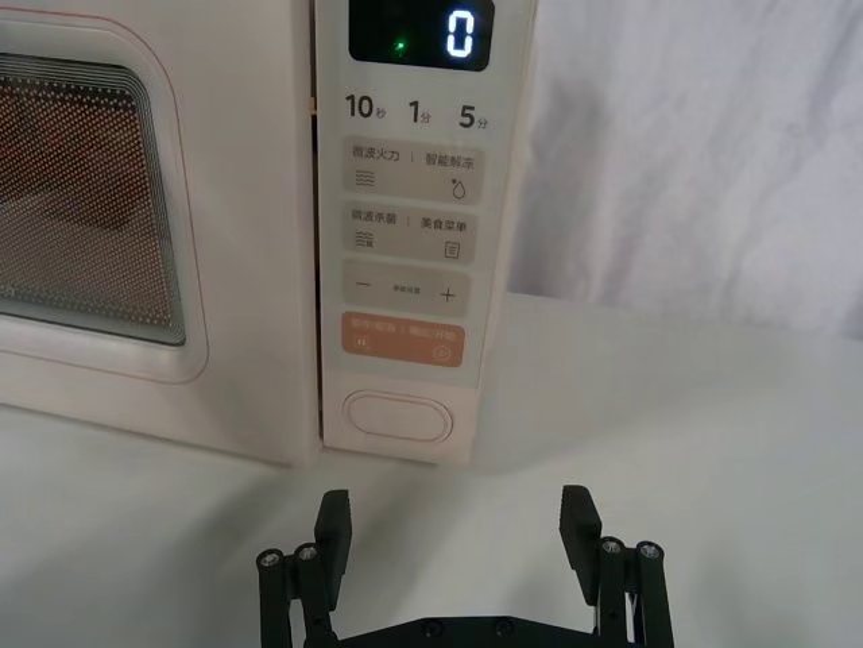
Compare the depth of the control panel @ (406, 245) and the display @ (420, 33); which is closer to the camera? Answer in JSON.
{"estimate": "display"}
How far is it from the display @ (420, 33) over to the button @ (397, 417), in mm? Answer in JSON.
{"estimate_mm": 176}
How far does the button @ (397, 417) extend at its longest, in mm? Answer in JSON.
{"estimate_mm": 57}
